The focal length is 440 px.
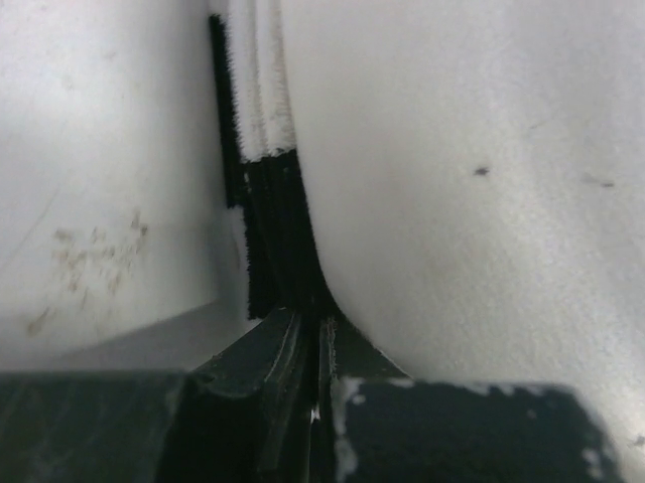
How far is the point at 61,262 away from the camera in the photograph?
0.297 ft

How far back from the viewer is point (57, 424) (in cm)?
3.2

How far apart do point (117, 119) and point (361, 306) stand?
75mm

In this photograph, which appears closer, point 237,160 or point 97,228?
point 97,228

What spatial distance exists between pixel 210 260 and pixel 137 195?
0.107 feet

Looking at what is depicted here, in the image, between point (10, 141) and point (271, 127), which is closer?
point (10, 141)

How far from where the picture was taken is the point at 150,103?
0.364 feet

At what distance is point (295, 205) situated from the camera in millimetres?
124

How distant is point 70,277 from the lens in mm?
93

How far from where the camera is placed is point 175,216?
12.0cm

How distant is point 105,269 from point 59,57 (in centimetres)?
4.5

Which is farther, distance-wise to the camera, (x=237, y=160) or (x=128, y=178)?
(x=237, y=160)

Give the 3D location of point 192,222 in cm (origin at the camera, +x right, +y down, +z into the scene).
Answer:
(-3.7, -0.5, 12.6)

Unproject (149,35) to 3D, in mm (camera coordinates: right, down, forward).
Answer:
(-43, -52, 110)

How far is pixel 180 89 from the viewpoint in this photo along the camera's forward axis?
12.1 cm

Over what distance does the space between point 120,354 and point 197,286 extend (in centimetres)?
3.0

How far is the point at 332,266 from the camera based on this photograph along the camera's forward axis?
0.394ft
